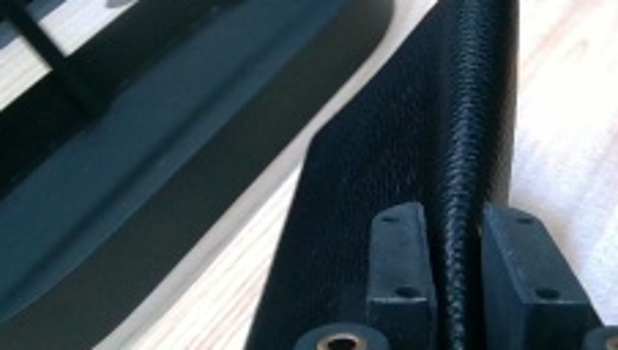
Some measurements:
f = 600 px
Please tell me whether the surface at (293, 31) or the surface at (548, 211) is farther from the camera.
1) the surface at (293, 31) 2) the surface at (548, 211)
1
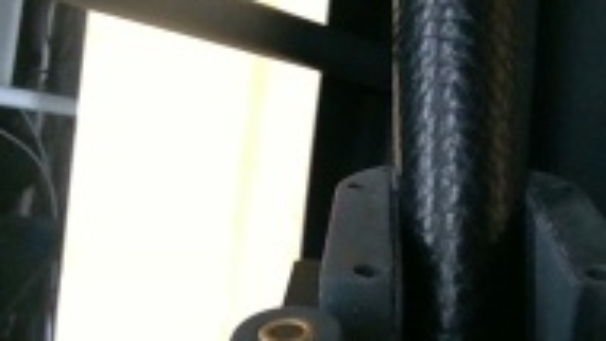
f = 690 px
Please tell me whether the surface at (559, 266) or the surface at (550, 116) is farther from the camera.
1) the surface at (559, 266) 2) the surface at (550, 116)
2
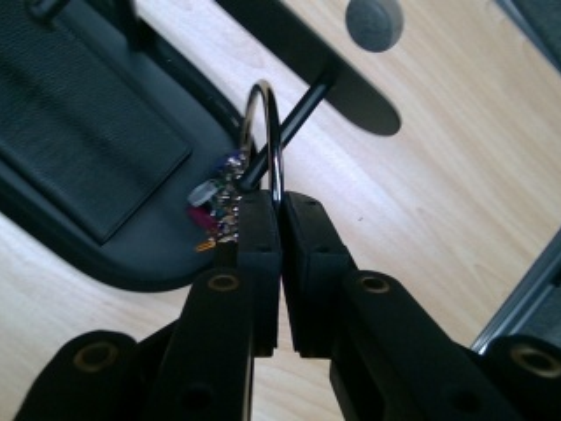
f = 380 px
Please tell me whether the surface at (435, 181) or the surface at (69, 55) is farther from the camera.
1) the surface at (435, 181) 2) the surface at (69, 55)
1
